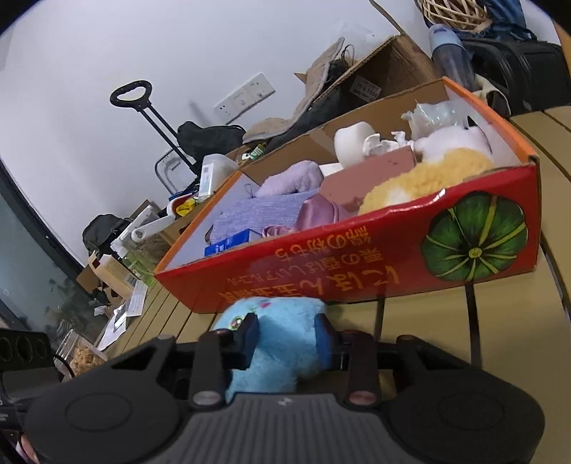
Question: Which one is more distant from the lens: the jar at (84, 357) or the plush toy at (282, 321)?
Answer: The jar.

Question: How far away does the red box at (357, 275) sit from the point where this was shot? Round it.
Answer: 0.15 m.

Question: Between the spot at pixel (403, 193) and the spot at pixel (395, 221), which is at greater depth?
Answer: The spot at pixel (403, 193).

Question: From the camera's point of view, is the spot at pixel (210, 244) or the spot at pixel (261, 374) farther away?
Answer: The spot at pixel (210, 244).

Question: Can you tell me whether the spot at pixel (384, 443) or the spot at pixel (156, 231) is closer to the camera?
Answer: The spot at pixel (384, 443).

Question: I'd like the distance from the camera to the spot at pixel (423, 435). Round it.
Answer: 0.04 m.

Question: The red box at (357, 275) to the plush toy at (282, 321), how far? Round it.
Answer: 0.05 m.

